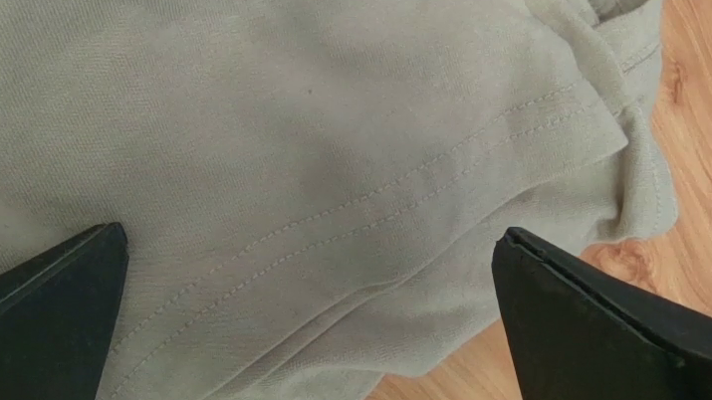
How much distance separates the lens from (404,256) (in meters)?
0.175

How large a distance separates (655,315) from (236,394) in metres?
0.108

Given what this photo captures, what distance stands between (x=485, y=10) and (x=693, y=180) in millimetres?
134

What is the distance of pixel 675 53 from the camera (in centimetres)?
24.2

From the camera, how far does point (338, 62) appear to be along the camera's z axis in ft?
0.547

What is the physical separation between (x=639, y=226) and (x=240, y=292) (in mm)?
129

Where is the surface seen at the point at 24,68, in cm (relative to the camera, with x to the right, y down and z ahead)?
(-7.1, -2.8, 13.0)

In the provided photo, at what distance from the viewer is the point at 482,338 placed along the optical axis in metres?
0.224

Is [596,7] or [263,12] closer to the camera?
[263,12]

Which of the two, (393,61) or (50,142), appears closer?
(50,142)

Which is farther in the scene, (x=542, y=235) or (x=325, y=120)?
(x=542, y=235)

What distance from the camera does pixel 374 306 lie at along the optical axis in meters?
0.180

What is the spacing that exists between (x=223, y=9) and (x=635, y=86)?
132mm

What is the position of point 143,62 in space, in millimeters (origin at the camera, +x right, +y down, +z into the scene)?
(-49, -32, 143)

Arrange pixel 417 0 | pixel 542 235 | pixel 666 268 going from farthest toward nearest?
pixel 666 268 → pixel 542 235 → pixel 417 0

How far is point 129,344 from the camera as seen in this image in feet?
0.510

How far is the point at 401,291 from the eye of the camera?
18.1 cm

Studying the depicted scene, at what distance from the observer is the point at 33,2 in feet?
0.420

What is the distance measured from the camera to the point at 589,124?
0.610 ft

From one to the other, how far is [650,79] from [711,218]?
9.6cm

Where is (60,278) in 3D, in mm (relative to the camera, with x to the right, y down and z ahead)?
(-52, 14, 111)

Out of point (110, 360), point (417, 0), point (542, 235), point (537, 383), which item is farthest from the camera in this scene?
point (542, 235)

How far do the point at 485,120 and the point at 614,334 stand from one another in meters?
0.097
